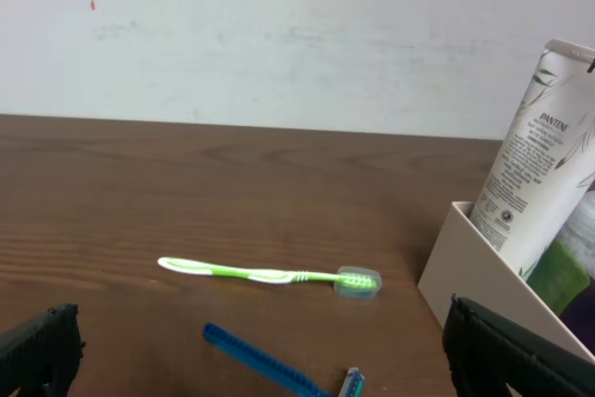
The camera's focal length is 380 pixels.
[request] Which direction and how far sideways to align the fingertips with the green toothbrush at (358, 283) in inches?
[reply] 3.4 inches to the right
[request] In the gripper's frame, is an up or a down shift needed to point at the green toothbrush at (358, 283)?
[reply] down
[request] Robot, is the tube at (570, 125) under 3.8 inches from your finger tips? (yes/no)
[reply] no
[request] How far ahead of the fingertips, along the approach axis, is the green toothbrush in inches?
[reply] approximately 6.9 inches
